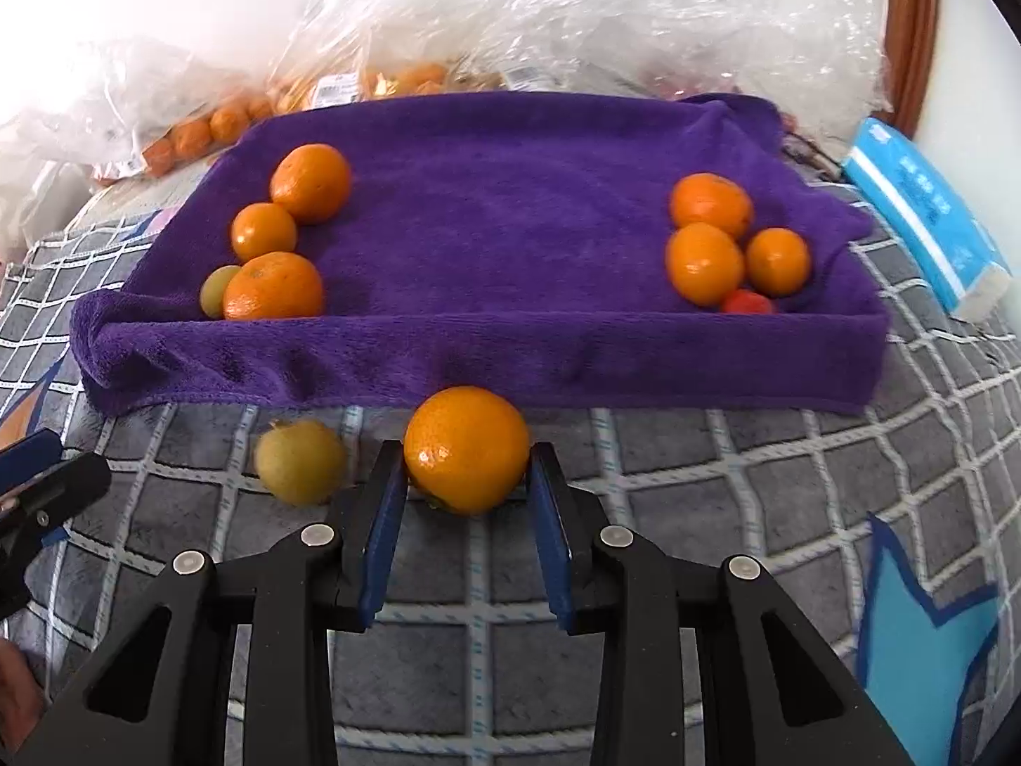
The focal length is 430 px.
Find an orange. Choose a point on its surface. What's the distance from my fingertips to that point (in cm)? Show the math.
Where the fingertips would meet: at (470, 464), depth ~ 12.9 cm
Orange: at (466, 456), depth ~ 10.2 cm
Forward = object depth - fingertip depth = 10.2 - 12.9 = -2.7 cm
Right of the fingertips ~ -0.1 cm
Down from the fingertips ~ -0.9 cm
Distance = sqrt(forward**2 + right**2 + down**2) = sqrt((-2.7)**2 + (-0.1)**2 + (-0.9)**2) = 2.8 cm
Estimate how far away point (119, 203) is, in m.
0.290
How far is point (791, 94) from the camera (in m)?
0.266
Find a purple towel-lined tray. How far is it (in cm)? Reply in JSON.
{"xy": [530, 358], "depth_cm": 12.4}
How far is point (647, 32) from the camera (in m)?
0.227
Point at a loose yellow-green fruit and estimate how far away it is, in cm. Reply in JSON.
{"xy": [301, 461], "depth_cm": 11.2}
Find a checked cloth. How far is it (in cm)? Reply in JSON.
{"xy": [670, 499], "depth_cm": 11.6}
